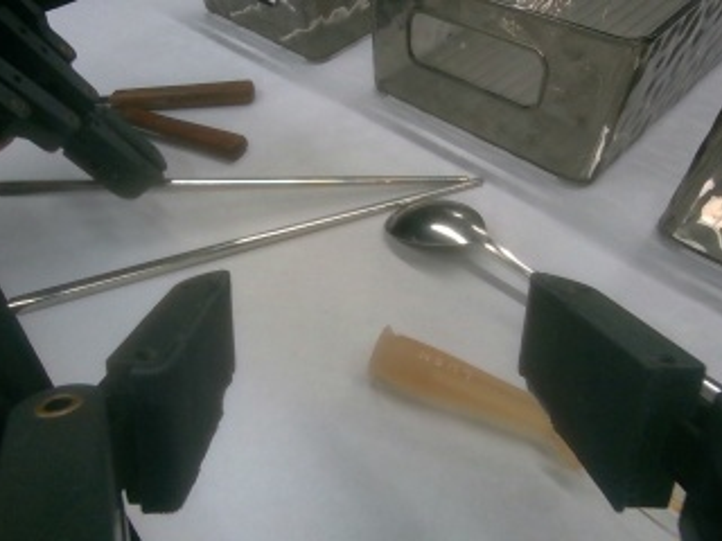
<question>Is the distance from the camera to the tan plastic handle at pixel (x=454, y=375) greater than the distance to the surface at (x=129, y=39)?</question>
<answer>No</answer>
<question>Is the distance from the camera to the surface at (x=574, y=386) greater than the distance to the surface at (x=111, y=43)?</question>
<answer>No</answer>
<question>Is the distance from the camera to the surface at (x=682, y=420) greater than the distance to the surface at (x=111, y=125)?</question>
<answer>No</answer>
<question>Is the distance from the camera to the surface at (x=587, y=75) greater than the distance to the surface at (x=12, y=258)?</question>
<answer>No</answer>
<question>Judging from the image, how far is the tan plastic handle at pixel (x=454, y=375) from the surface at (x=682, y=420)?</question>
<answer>11.0 centimeters</answer>
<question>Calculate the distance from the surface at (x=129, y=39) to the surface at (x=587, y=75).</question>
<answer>35.5 centimeters</answer>
